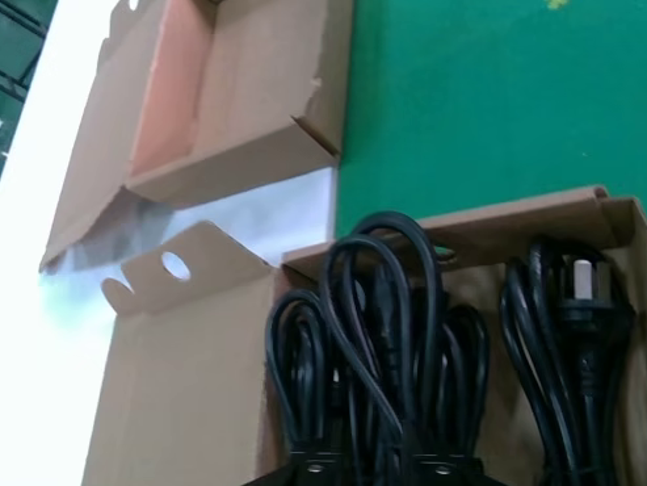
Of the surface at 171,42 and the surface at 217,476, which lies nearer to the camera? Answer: the surface at 217,476
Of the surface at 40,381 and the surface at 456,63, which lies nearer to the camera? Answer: the surface at 456,63
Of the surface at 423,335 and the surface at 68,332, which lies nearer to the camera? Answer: the surface at 423,335
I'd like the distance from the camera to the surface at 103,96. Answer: 59.2 cm
